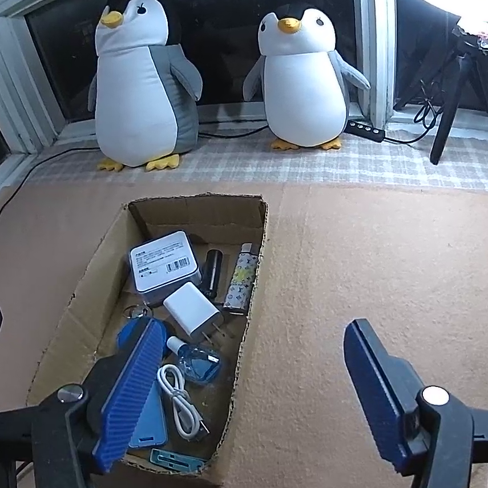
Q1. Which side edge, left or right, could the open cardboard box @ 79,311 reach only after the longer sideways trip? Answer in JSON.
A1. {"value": "right"}

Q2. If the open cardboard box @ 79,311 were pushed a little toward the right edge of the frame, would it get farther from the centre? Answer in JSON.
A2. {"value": "no"}

